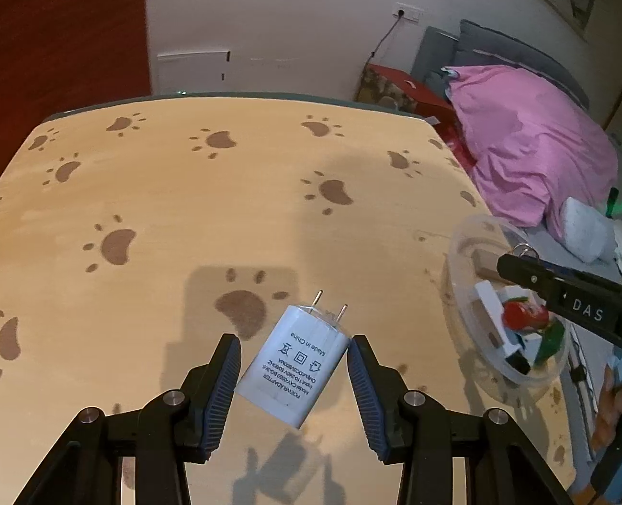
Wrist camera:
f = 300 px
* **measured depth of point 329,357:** 4.3 in
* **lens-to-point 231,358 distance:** 4.1 in
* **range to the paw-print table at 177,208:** 11.1 in
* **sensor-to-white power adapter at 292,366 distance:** 4.1 in
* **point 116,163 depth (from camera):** 12.0 in
